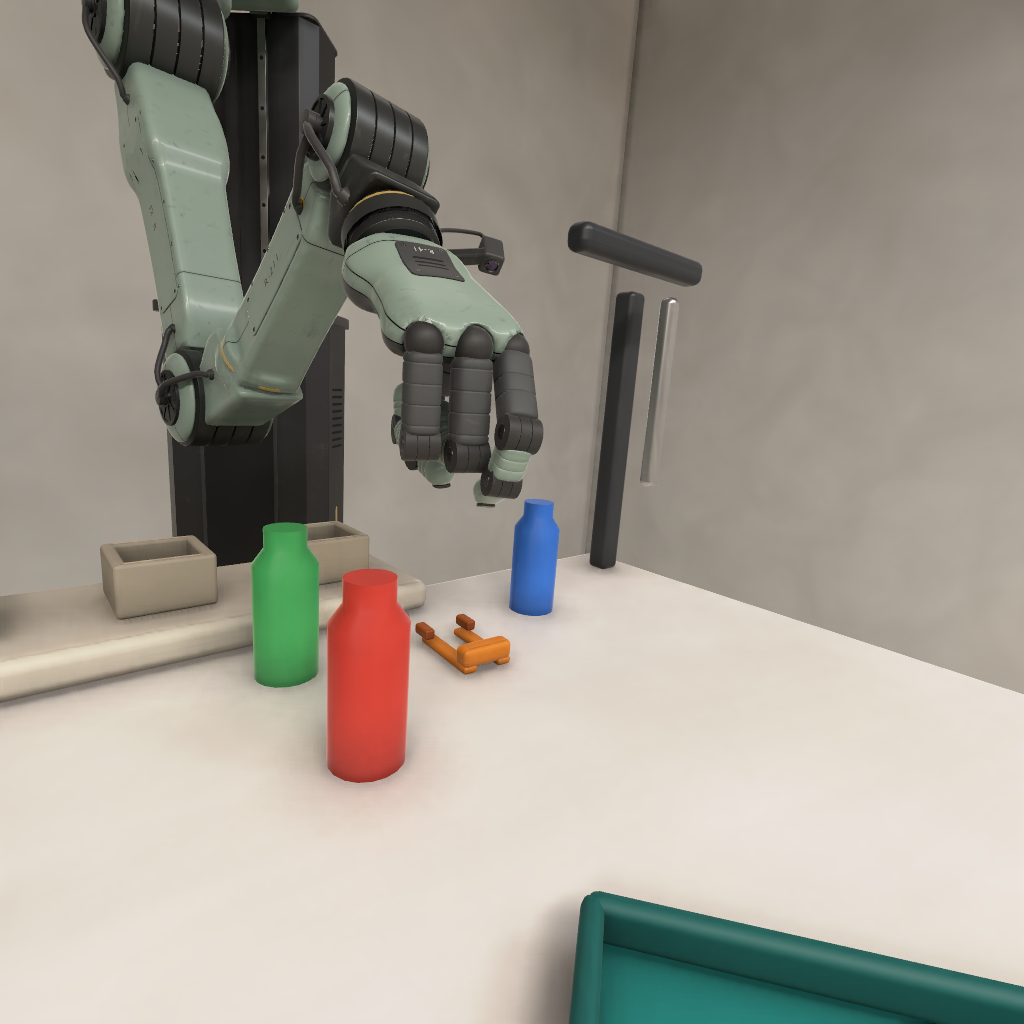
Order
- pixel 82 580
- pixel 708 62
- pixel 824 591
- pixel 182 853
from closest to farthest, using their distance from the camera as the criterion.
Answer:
pixel 182 853 < pixel 82 580 < pixel 824 591 < pixel 708 62

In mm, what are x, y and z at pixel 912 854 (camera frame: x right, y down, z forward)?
(180, 154, 258)

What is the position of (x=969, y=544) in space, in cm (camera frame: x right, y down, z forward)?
(159.1, 11.3, 200.4)

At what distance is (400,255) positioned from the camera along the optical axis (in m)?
0.339

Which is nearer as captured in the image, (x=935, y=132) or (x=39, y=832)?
(x=39, y=832)

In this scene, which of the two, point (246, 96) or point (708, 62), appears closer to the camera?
point (246, 96)

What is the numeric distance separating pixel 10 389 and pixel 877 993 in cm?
208.3

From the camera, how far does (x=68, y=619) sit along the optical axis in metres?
0.376

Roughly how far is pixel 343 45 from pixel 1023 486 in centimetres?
269.5

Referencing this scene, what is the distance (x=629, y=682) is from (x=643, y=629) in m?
0.100

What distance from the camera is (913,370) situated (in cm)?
208.3

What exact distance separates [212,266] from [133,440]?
4.711ft

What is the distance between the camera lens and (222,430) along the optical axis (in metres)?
0.608

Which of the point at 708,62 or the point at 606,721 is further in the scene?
the point at 708,62

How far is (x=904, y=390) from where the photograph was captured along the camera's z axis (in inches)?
83.02

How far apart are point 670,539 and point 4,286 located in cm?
265.2

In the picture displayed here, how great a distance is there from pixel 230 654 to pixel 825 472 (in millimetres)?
2442

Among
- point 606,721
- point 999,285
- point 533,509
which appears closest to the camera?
point 606,721

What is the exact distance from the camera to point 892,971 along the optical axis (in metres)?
0.175

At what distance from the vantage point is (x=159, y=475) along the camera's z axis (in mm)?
1841

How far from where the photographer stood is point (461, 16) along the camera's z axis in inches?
86.78

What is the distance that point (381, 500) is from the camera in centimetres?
239.2

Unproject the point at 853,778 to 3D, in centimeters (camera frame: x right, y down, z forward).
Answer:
(18.3, 14.3, 31.0)
